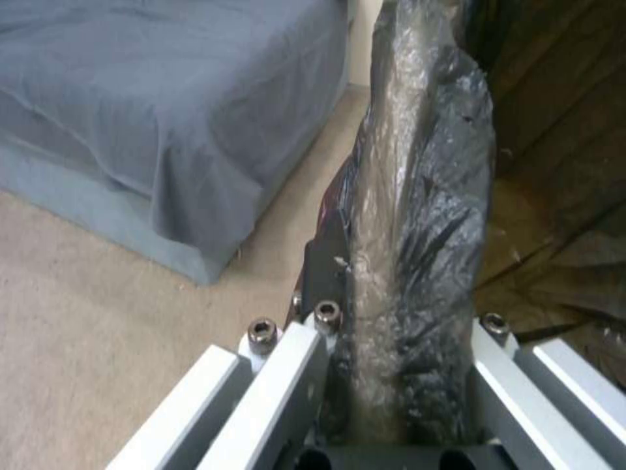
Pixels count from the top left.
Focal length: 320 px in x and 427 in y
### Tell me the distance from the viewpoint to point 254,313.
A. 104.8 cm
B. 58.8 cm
B

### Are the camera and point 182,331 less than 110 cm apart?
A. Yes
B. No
A

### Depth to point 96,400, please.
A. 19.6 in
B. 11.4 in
A

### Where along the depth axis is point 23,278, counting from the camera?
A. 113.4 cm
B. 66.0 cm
B

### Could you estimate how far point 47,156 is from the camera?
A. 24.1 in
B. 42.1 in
A

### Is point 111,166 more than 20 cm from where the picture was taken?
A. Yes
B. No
A

